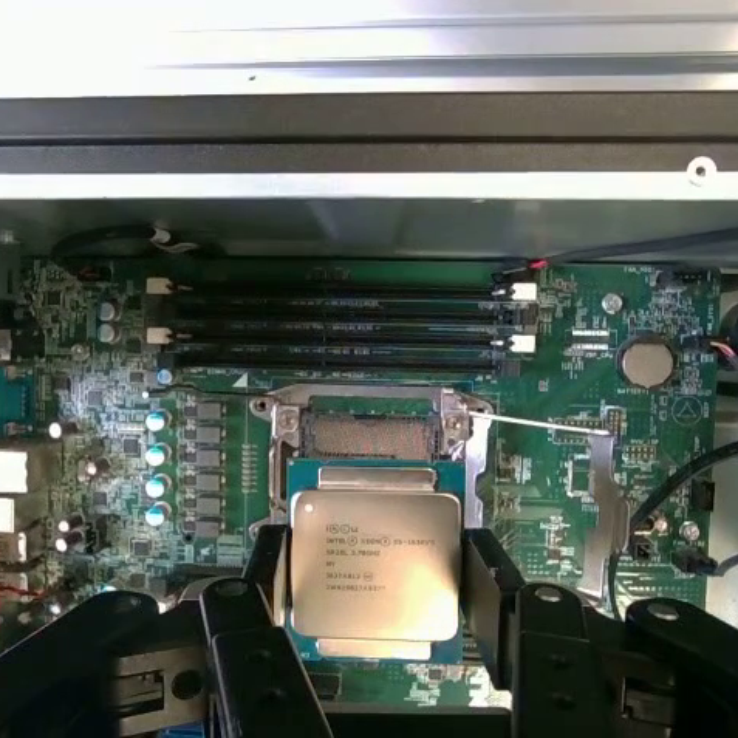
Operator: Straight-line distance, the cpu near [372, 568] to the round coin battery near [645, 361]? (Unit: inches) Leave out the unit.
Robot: 6.7
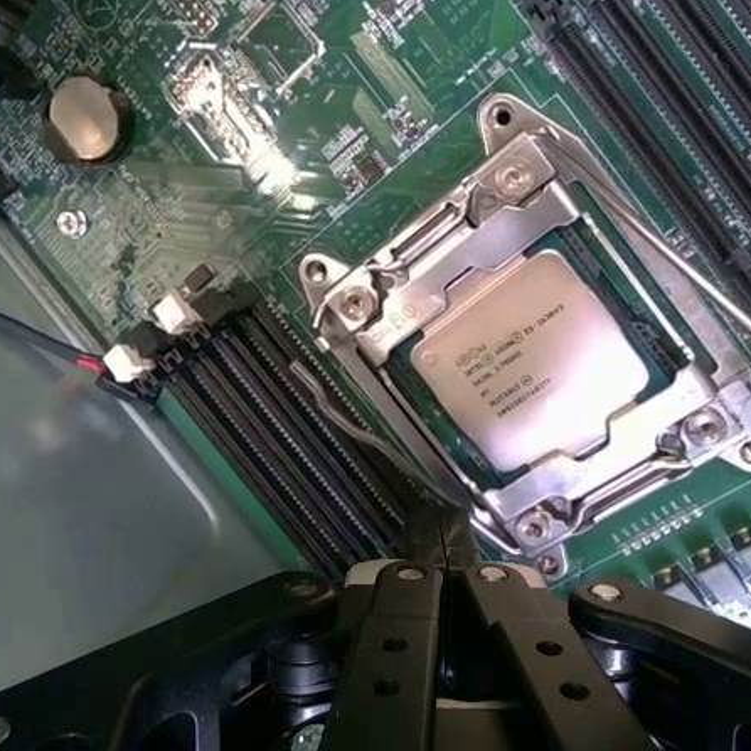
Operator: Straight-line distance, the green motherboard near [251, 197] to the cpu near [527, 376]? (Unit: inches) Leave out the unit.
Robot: 3.2
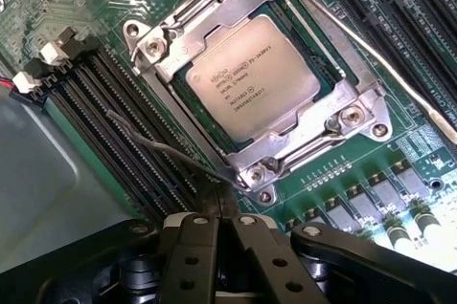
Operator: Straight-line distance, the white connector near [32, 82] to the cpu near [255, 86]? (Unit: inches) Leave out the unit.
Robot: 3.8
